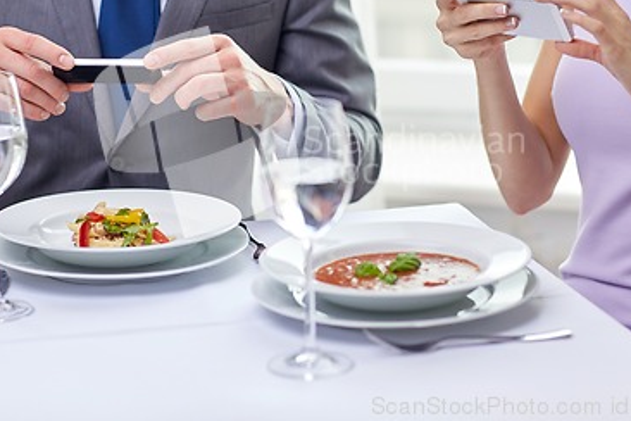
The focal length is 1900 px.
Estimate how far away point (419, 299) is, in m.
1.689
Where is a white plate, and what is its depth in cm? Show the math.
Location: (404, 320)
Opposite edges: (262, 306), (535, 289)
Size in the image = √((535 - 262)² + (306 - 289)²) = 274 px
True size ≈ 25.1 cm
Depth = focal length × true size / size in the image = 1900 × 25.1 / 274 = 174.1 cm
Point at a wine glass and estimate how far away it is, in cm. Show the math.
Location: (307, 213)
Opposite edges: (307, 378), (318, 99)
Size in the image = √((318 - 307)² + (378 - 99)²) = 279 px
True size ≈ 23.7 cm
Depth = focal length × true size / size in the image = 1900 × 23.7 / 279 = 161.4 cm
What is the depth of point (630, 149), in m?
2.168
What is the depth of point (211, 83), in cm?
200.8
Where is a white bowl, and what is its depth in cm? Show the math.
Location: (400, 238)
Opposite edges: (262, 266), (528, 256)
Size in the image = √((528 - 262)² + (266 - 256)²) = 266 px
True size ≈ 25.8 cm
Depth = focal length × true size / size in the image = 1900 × 25.8 / 266 = 184.3 cm
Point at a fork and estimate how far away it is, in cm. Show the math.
Location: (466, 340)
Opposite edges: (371, 340), (571, 335)
Size in the image = √((571 - 371)² + (340 - 335)²) = 200 px
True size ≈ 17.7 cm
Depth = focal length × true size / size in the image = 1900 × 17.7 / 200 = 168.2 cm
